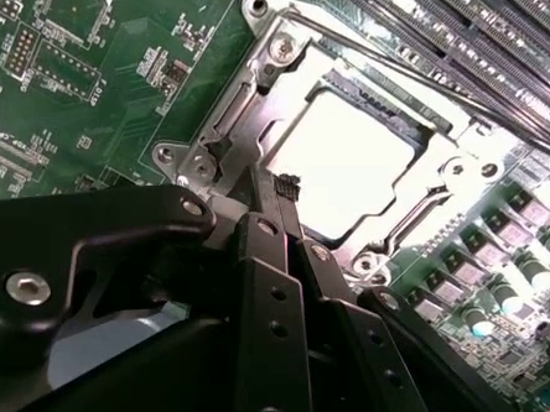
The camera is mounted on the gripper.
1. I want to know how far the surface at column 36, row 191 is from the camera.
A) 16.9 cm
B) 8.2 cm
A) 16.9 cm
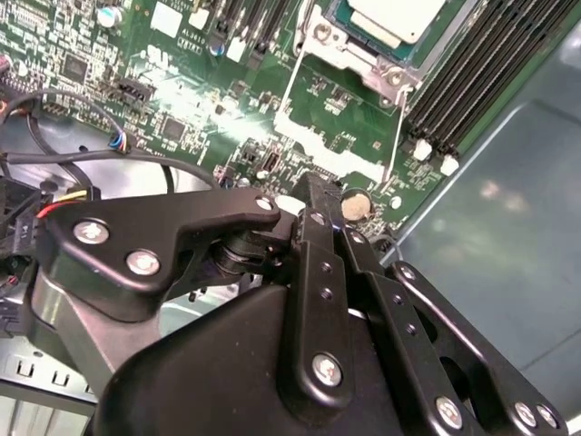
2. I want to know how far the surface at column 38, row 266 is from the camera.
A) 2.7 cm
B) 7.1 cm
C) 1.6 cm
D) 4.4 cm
B) 7.1 cm
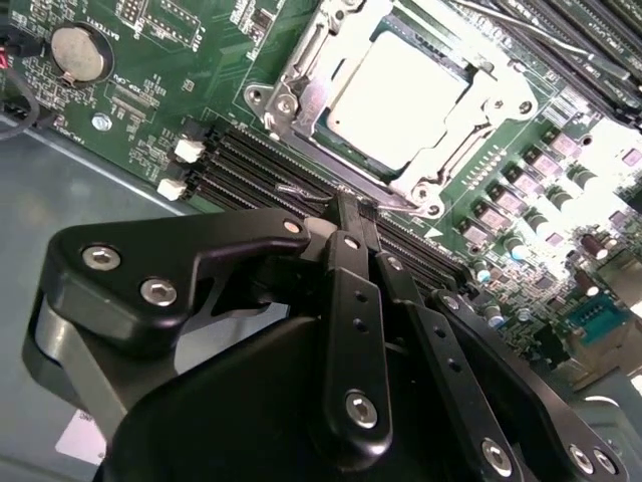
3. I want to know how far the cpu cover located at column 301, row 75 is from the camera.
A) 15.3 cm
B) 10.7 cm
A) 15.3 cm
